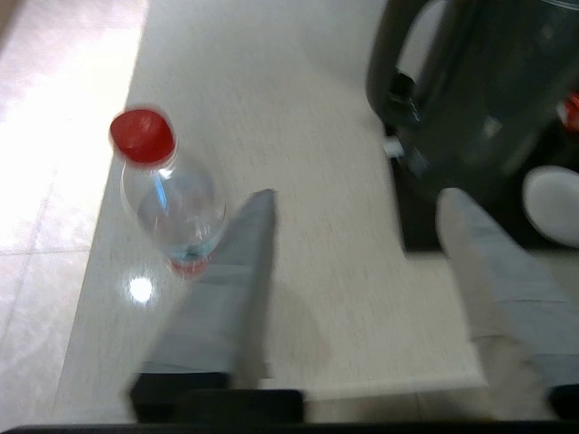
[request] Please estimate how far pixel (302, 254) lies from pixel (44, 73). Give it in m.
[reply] approximately 1.836 meters
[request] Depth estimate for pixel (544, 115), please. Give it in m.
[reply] approximately 0.328 meters
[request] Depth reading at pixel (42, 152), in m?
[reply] approximately 1.563 meters
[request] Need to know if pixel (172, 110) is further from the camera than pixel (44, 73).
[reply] nope
